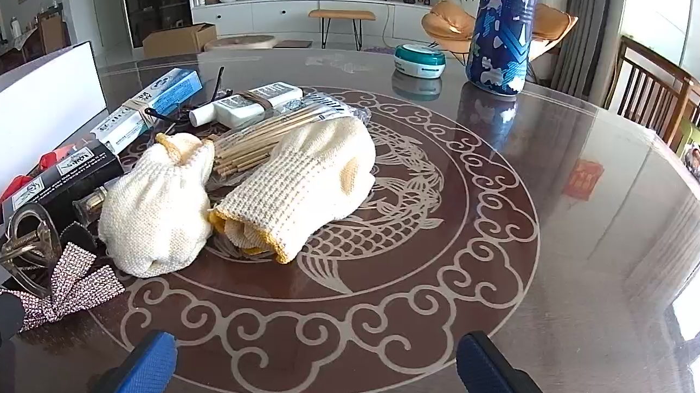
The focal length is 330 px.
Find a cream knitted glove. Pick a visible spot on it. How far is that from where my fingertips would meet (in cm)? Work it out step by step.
Where the fingertips would meet: pixel (317, 328), depth ≈ 12.9 cm
Cream knitted glove: pixel (315, 176), depth ≈ 17.6 cm
Ahead = object depth - fingertip depth = 17.6 - 12.9 = 4.7 cm
Right of the fingertips ≈ 0.0 cm
Down from the fingertips ≈ -6.9 cm
Total distance = √(ahead² + right² + down²) = √(4.7² + 0.0² + (-6.9)²) = 8.3 cm
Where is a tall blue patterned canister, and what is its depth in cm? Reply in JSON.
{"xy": [508, 7], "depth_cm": 28.6}
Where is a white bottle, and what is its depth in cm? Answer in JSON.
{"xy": [234, 110], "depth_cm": 27.3}
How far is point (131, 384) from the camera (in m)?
0.073
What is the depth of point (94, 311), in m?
0.155
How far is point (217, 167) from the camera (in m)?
0.228
